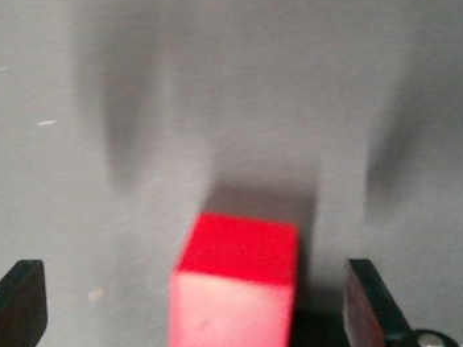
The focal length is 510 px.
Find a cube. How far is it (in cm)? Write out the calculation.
Position in the image: (234, 275)
Edge pixels: (170, 288), (293, 304)
Span in pixels = √((293 - 170)² + (304 - 288)²) = 124 px
True span ≈ 3.5 cm
Depth = focal length · true span / span in pixels = 510 · 3.5 / 124 = 14.4 cm
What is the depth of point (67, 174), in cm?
17.6
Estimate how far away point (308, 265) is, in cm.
17.2
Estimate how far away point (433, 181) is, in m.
0.158
